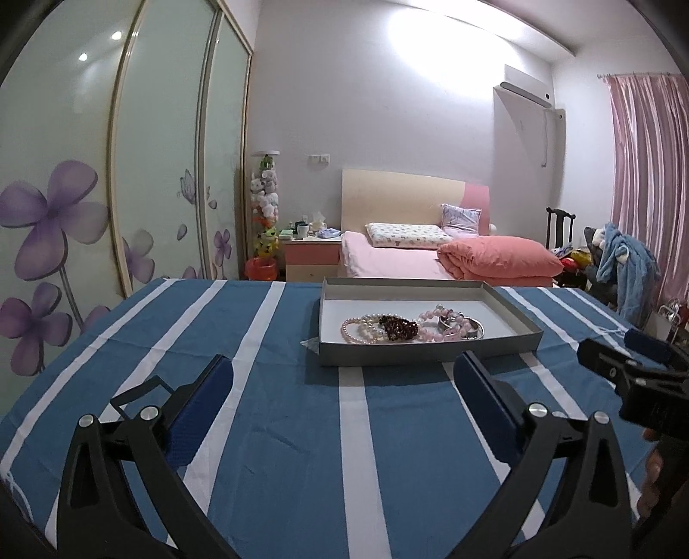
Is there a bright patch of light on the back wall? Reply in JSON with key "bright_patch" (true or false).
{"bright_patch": true}
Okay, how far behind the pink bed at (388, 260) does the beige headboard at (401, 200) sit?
0.58 meters.
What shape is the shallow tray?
The tray is rectangular.
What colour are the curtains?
The curtains are pink.
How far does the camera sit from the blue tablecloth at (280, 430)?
0.21 meters.
